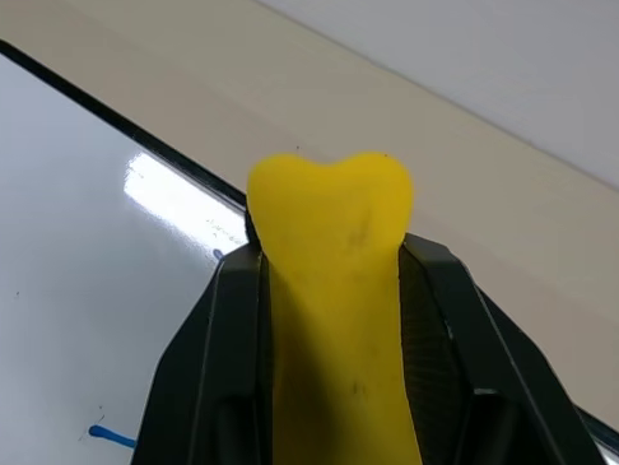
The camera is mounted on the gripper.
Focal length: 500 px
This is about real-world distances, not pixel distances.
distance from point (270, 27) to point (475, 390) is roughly 195 millimeters
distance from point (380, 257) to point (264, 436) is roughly 39 millimeters
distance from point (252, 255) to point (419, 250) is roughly 29 millimeters
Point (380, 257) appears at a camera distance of 93 millimeters.
